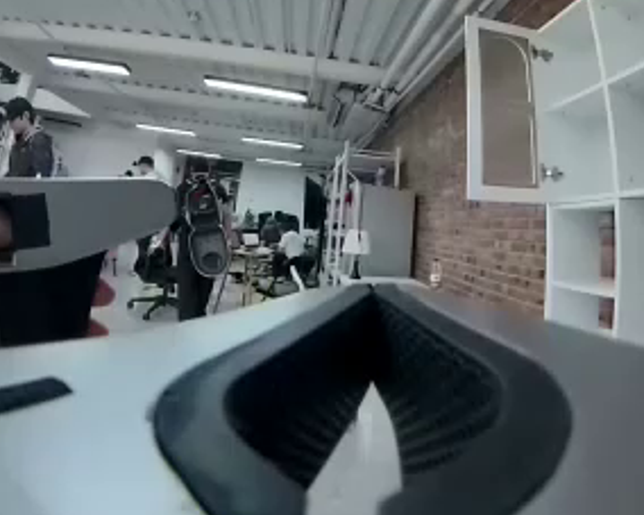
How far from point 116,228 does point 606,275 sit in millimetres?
1419

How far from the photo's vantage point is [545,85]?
0.92m

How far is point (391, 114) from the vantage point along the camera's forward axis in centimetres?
412.9

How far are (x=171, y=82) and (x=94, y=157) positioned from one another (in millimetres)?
2055

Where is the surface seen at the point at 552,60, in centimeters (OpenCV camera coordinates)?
(83.2, -64.5, 91.1)

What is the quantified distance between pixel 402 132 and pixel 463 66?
1.55 meters

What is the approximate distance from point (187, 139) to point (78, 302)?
225.34 inches

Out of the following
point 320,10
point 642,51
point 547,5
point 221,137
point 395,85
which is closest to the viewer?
point 642,51

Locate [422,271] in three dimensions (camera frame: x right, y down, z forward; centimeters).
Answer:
(84.5, 14.2, 294.7)

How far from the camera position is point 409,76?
8.619 ft

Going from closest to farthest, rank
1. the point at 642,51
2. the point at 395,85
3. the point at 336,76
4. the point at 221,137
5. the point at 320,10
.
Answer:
the point at 642,51 → the point at 320,10 → the point at 395,85 → the point at 336,76 → the point at 221,137

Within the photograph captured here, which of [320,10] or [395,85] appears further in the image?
[395,85]

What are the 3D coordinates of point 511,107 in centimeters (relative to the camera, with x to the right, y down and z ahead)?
(61.6, -44.7, 92.8)

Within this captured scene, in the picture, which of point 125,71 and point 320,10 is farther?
point 125,71

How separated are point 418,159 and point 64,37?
431.4cm

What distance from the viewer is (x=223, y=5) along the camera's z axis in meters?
2.43

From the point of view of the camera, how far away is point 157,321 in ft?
10.84

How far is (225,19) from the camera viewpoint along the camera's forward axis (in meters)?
2.65

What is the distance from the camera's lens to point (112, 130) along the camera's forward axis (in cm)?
519.3

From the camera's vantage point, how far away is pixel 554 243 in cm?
97.6

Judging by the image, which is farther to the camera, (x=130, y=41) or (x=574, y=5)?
(x=130, y=41)

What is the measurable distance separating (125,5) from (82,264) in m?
3.77

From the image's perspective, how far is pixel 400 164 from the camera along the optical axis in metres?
3.61
